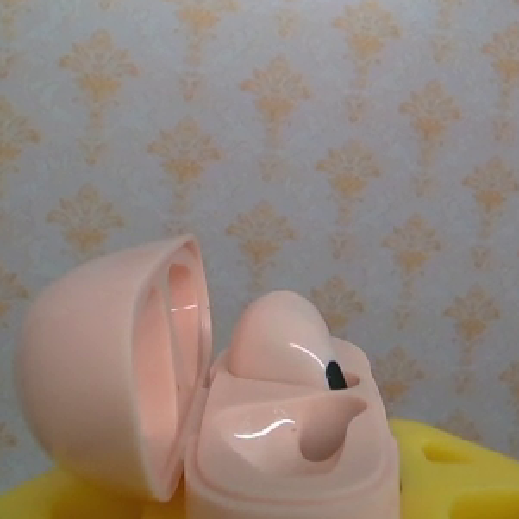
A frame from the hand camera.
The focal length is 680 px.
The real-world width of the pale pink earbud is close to 12 millimeters.
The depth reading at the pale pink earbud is 80 millimeters.
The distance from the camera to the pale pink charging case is 69 millimeters.
